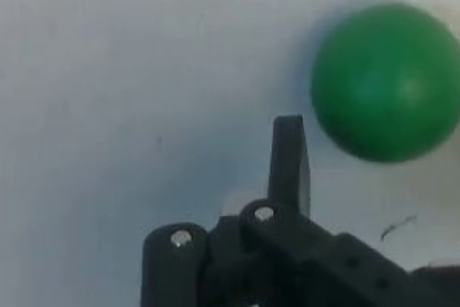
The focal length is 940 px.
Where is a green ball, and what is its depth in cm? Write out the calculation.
Pixel: (391, 82)
Opposite edges: (364, 8), (414, 157)
Size in pixels = sqrt((414 - 364)^2 + (157 - 8)^2) = 157 px
True size: about 4.3 cm
Distance from the camera = focal length * true size / size in pixels = 940 * 4.3 / 157 = 25.7 cm
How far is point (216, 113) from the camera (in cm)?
29.6
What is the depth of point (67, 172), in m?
0.31
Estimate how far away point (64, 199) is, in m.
0.32
